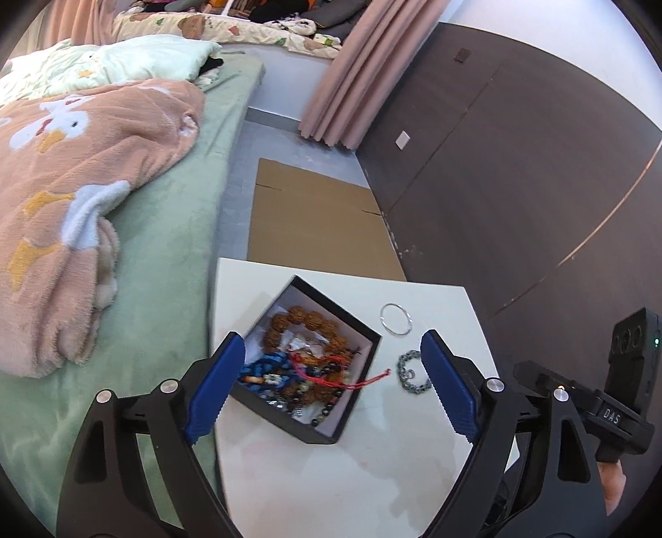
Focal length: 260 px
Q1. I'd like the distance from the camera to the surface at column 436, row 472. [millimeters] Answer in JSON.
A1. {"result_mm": 224}

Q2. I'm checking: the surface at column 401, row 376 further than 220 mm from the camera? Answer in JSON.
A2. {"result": true}

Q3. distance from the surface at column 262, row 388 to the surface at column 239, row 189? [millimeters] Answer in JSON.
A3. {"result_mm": 1004}

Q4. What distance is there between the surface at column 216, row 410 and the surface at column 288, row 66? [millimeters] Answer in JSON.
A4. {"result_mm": 1682}

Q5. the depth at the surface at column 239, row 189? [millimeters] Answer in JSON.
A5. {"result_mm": 1025}

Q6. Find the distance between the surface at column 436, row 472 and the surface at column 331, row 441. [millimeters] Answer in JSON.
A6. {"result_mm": 191}

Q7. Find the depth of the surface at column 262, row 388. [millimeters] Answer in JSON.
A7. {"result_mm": 191}

